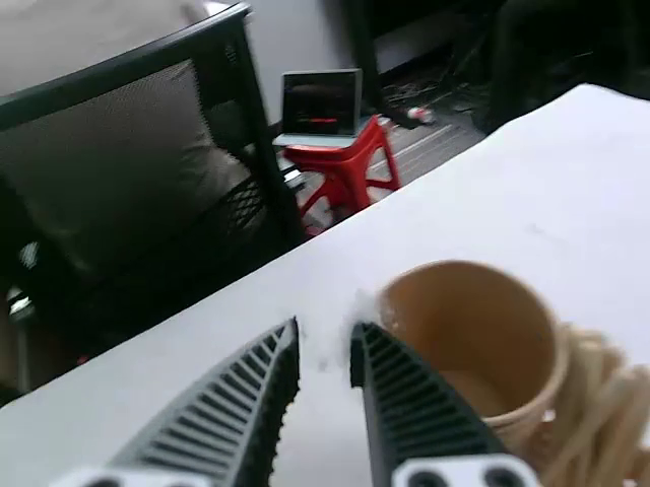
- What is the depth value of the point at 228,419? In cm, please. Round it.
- Roughly 9 centimetres.
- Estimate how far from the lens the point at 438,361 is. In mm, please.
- Around 242 millimetres.
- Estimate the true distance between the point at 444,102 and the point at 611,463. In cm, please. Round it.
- Roughly 230 centimetres.
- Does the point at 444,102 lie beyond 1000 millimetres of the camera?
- yep
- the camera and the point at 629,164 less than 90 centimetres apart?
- yep
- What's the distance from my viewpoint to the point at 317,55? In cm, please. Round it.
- Looks like 219 centimetres.
